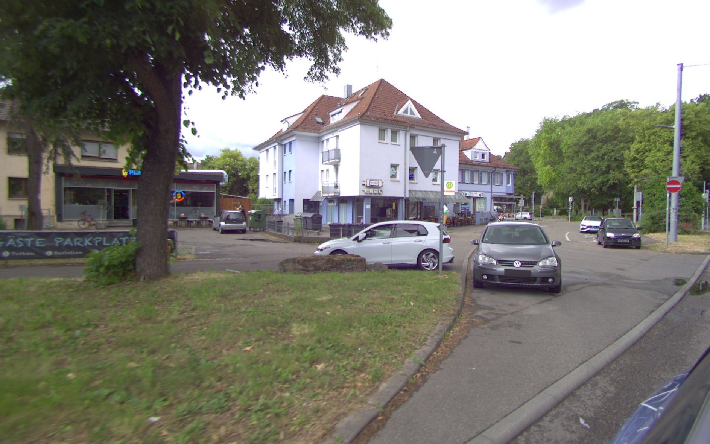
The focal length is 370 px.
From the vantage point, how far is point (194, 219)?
93.1ft

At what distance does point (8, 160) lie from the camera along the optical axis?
2360 centimetres

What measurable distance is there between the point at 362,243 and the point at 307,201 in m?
28.9

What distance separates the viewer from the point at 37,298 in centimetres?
561

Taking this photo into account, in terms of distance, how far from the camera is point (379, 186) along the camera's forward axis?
3060 cm

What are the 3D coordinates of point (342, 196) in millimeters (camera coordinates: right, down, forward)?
(-1144, -2267, 34144)

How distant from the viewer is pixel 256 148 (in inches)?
1798

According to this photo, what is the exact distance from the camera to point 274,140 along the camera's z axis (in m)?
40.2

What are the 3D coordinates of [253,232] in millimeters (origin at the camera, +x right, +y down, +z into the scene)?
(-6856, 658, 25043)

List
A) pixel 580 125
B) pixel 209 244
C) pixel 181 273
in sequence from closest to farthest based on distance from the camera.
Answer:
1. pixel 181 273
2. pixel 209 244
3. pixel 580 125

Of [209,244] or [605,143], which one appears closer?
[209,244]

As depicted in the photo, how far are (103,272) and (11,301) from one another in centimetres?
223

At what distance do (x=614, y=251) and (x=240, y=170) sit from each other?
44.3 metres

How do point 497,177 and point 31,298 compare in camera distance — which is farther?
point 497,177

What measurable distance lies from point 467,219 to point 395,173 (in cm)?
1246

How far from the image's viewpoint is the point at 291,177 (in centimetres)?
3779

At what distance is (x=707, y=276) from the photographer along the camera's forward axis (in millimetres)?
10029

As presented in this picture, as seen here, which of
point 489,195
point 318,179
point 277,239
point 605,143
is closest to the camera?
point 277,239

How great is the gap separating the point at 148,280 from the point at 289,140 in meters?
32.0

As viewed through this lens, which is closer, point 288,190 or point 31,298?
point 31,298

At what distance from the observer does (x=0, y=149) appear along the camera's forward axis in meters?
23.4

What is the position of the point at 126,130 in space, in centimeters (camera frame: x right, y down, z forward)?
(-521, -201, 845)

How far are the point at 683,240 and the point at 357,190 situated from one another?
20038mm
